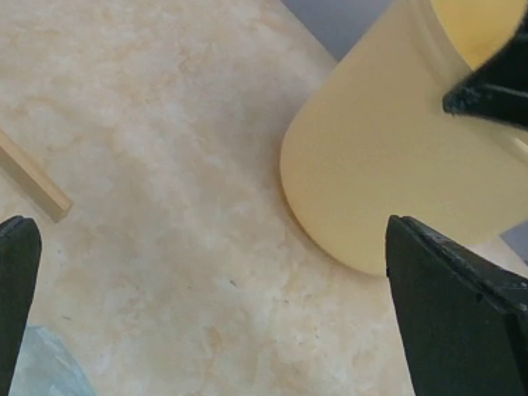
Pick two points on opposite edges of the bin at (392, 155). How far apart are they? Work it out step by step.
Physical span ≈ 19.4 cm
Opposite edges: (359, 40), (519, 223)
Span in the image = √((519 − 359)² + (223 − 40)²) = 243 px
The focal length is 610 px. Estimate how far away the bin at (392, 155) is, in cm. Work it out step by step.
Depth = focal length × physical span / span in the image = 610 × 19.4 / 243 = 48.7 cm
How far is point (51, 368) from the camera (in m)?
0.438
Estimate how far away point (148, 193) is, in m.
0.571
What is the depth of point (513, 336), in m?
0.086
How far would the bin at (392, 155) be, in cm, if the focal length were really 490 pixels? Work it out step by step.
Depth = focal length × physical span / span in the image = 490 × 19.4 / 243 = 39.1 cm
